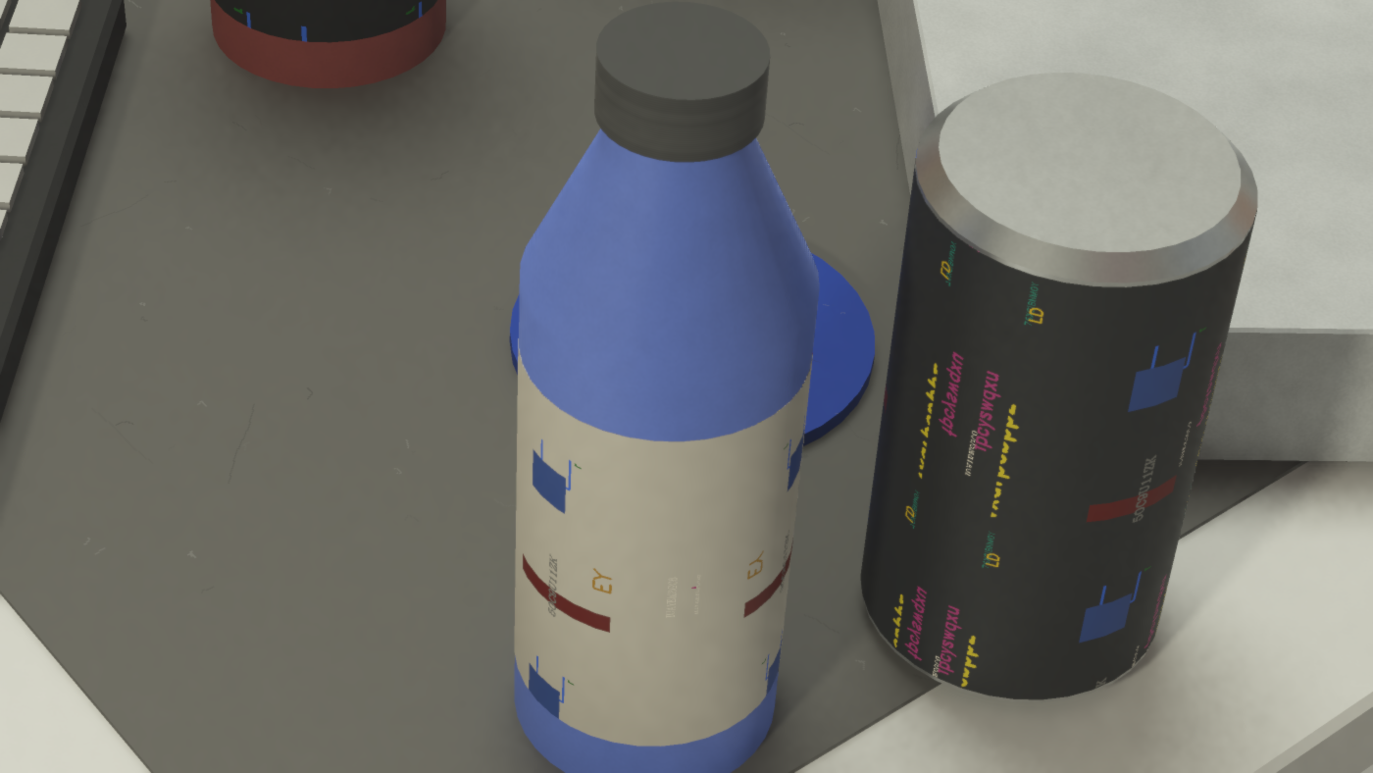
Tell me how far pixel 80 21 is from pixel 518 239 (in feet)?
0.461

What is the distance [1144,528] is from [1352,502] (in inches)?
4.21

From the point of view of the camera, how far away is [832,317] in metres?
0.662

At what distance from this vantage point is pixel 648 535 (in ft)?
1.642

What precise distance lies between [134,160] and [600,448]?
25.8 cm

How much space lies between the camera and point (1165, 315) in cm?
50.2

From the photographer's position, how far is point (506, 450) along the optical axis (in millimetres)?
625

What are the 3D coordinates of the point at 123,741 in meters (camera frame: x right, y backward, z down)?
(-0.116, -0.555, 0.073)

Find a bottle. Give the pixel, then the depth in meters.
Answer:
(661, 412), 0.481 meters

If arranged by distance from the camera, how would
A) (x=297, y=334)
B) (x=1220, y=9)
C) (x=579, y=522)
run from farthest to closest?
(x=1220, y=9), (x=297, y=334), (x=579, y=522)

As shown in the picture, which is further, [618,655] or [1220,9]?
[1220,9]

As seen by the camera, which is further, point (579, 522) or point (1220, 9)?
point (1220, 9)

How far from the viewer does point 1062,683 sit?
0.565 metres

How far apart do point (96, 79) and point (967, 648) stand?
29.3cm

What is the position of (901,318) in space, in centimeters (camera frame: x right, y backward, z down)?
(4.3, -53.5, -1.4)

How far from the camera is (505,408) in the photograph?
2.087ft

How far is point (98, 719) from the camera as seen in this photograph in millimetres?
559

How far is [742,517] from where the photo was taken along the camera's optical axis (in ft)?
1.654
